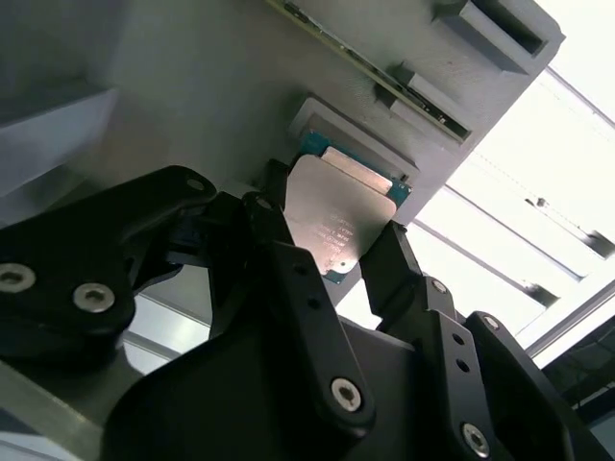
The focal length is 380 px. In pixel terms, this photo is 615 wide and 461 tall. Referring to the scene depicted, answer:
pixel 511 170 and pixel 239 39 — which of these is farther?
pixel 511 170

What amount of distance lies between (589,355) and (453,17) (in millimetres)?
1630

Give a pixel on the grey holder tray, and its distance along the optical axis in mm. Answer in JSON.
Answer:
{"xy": [193, 87], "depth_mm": 156}

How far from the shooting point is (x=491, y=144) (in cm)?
17.4

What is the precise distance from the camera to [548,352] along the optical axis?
234 mm

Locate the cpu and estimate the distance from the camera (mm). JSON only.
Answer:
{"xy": [338, 206], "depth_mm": 141}

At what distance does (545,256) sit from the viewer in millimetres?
204

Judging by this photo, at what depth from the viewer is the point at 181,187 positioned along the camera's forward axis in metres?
0.10

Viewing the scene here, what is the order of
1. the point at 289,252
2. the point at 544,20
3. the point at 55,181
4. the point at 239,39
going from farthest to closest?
the point at 55,181 > the point at 239,39 > the point at 544,20 > the point at 289,252

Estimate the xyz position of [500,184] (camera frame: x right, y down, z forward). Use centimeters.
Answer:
(9.4, -2.1, 18.4)

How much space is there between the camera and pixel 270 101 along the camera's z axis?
159 mm

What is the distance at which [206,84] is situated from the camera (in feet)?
0.51

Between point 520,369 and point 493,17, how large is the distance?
11.2 centimetres

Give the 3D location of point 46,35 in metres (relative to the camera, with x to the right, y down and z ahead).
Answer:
(-0.102, -0.076, 0.147)

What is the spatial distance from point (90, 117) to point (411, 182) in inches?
5.27

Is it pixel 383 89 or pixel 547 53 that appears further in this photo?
pixel 383 89

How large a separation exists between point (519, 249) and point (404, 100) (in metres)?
0.12

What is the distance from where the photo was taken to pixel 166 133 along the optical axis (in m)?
0.17

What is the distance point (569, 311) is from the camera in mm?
219
